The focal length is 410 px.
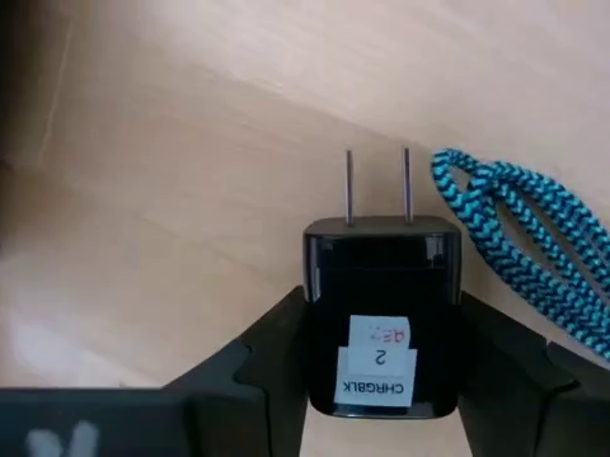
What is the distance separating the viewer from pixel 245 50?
0.10 metres

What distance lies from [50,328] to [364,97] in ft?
0.38

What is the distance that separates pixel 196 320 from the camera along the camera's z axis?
0.12m

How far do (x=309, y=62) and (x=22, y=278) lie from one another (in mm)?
108

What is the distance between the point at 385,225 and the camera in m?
0.08

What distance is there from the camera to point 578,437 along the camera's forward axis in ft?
0.16

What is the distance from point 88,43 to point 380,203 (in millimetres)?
88

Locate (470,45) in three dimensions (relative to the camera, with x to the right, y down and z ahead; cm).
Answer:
(3.8, -4.2, 9.2)

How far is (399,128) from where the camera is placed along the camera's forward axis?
98 millimetres

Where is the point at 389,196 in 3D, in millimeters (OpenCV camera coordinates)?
(21, -8, 100)

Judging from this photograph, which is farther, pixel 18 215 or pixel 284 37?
pixel 18 215

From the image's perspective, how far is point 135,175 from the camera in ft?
0.38

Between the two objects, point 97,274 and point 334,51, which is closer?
point 334,51

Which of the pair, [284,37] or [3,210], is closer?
[284,37]

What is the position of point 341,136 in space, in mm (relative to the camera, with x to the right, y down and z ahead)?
(9, -23, 101)

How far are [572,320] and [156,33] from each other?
0.12 metres

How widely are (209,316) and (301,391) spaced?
0.04 metres

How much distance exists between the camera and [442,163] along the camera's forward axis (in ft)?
0.28

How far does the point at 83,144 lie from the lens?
0.12 metres

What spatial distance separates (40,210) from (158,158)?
0.04 m

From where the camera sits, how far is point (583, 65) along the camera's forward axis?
88mm
